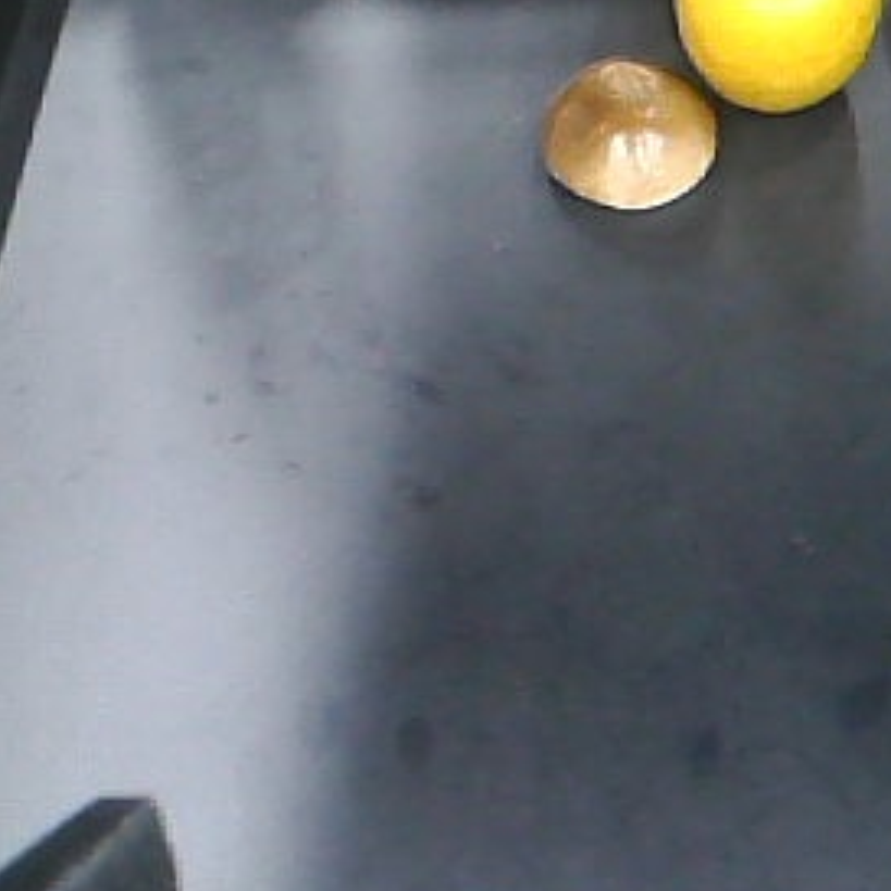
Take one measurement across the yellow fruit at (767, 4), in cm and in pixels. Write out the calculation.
Physical span ≈ 7.7 cm
Opposite edges: (677, 4), (879, 4)
Span in pixels = 879 - 677 = 202 px
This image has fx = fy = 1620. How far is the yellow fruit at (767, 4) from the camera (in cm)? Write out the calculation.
Distance from the camera = focal length · physical span / span in pixels = 1620 · 7.7 / 202 = 61.8 cm
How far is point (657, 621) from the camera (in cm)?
52.3
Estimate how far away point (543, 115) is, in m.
0.662
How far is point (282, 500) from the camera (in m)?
0.561
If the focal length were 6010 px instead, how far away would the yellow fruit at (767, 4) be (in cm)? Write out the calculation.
Distance from the camera = focal length · physical span / span in pixels = 6010 · 7.7 / 202 = 229.1 cm
